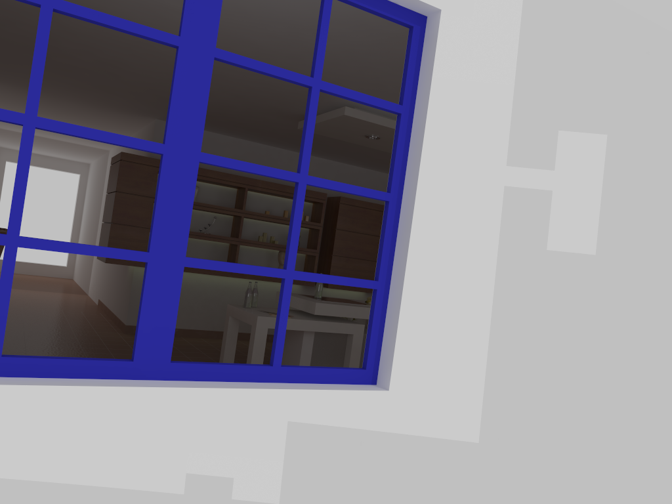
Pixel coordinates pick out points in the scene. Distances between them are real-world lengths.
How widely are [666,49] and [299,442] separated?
8.33 ft

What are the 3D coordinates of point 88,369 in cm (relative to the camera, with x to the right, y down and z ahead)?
(-73, 35, 172)

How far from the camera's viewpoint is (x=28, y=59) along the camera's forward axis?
495 centimetres

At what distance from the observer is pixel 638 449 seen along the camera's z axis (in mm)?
2906

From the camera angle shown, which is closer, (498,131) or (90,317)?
(498,131)

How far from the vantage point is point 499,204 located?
2.37 m

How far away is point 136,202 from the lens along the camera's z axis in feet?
20.7

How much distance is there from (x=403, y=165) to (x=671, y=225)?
1.61m

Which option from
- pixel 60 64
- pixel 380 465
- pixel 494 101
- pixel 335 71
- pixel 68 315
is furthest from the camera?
pixel 68 315

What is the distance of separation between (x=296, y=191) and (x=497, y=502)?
1563 mm

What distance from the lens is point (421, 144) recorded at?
2.17m

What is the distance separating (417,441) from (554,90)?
5.15ft

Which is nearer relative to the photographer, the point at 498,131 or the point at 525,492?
the point at 498,131

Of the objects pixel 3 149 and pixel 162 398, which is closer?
pixel 162 398

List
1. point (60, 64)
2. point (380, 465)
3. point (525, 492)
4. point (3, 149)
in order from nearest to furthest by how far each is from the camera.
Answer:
1. point (380, 465)
2. point (525, 492)
3. point (60, 64)
4. point (3, 149)

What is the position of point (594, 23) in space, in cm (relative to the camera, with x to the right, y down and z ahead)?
(115, -101, 258)

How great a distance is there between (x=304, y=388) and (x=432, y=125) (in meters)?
1.07

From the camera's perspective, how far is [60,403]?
5.29 ft

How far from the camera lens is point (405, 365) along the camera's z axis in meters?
2.18

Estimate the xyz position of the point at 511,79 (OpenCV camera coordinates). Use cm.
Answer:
(71, -70, 236)

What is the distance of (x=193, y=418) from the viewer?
1.80 metres

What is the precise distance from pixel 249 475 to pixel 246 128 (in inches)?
204

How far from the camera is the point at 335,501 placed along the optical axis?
206 cm
